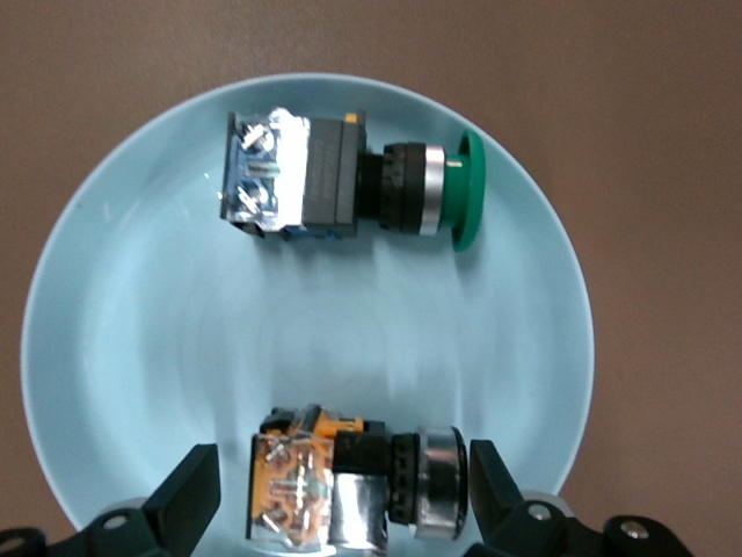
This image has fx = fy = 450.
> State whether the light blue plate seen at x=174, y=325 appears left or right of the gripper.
Left
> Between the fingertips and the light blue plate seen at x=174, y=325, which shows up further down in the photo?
The fingertips
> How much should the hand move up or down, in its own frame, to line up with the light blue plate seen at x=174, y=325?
Up 4.8 cm
